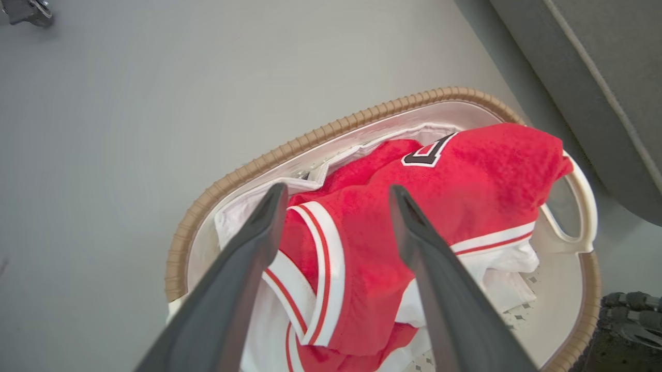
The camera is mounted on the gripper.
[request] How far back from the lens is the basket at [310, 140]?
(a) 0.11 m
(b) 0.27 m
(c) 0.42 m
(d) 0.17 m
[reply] d
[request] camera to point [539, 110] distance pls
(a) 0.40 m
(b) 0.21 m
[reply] a
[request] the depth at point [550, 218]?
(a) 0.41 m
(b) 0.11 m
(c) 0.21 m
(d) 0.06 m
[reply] c
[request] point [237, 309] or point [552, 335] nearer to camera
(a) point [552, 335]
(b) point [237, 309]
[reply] b
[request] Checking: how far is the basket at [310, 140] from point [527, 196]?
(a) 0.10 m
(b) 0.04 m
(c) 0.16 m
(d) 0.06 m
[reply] c
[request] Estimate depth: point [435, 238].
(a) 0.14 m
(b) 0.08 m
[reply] b
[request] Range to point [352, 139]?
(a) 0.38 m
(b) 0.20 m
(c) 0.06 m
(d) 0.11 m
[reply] b
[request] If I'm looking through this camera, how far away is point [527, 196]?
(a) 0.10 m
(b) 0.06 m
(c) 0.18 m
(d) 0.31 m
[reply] c
